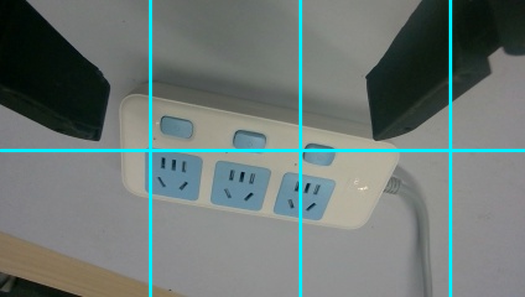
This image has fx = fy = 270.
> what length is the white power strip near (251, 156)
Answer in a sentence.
The longest side of the white power strip near (251, 156) is approximately 0.164m.
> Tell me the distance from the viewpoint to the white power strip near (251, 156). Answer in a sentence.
The z-distance from the camera to the white power strip near (251, 156) is 0.160m.
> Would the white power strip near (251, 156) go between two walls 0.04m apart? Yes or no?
No
